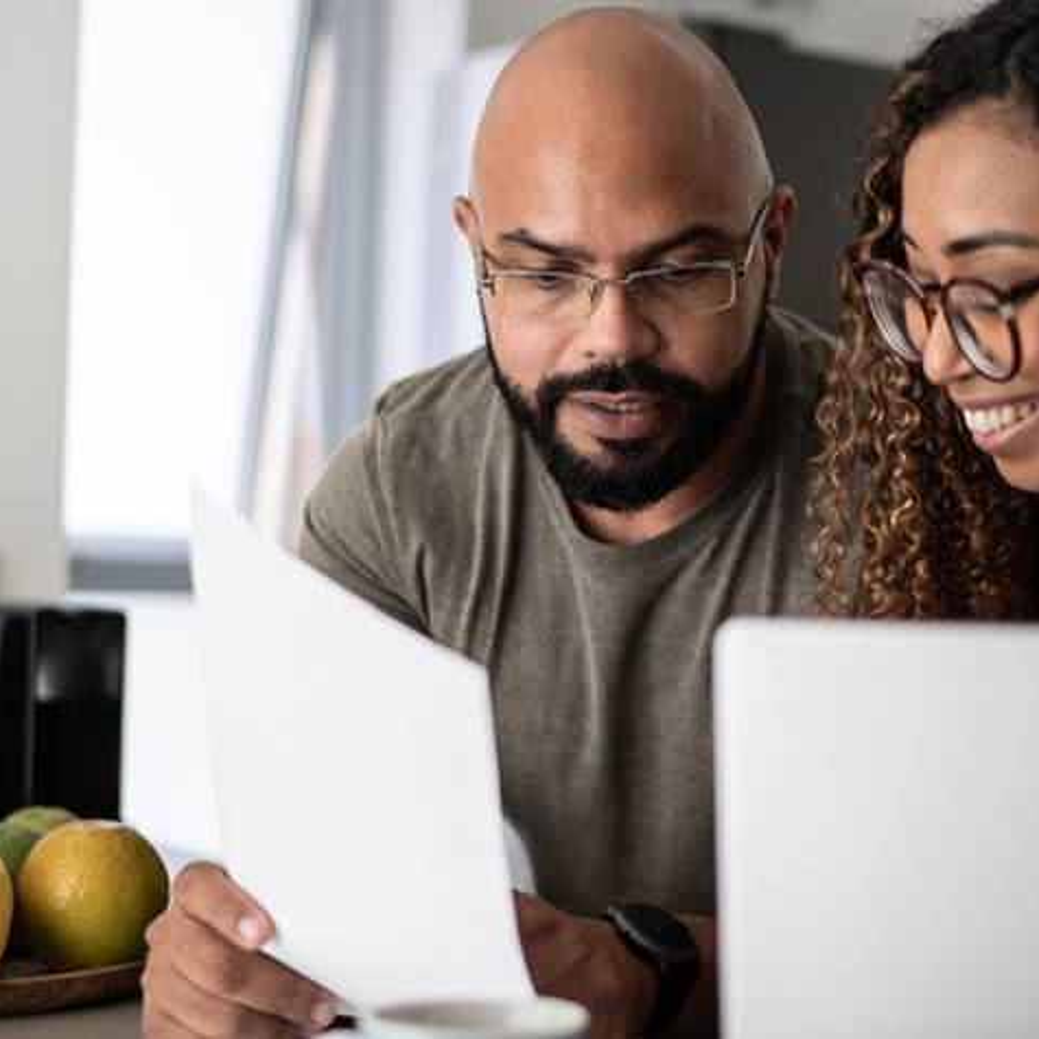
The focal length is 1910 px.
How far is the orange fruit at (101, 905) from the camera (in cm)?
122.1
